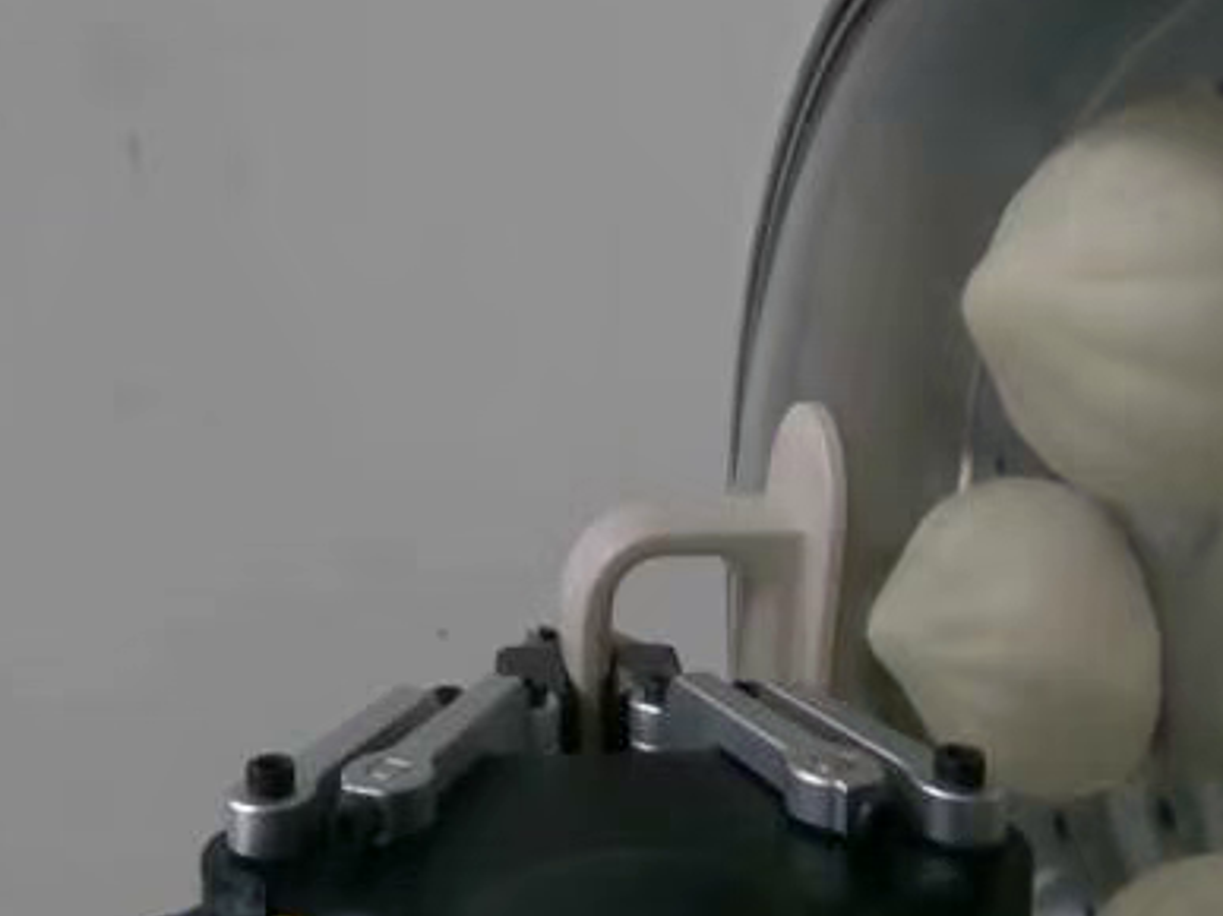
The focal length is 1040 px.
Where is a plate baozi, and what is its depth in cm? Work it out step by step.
Pixel: (1167, 285)
Opposite edges: (1167, 99), (1167, 500)
Span in the image = 500 - 99 = 401 px
Real span ~ 7.3 cm
Distance from the camera = focal length * real span / span in the image = 1040 * 7.3 / 401 = 18.9 cm
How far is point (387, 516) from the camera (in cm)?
48.9
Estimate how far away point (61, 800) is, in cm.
50.2
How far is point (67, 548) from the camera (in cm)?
48.7
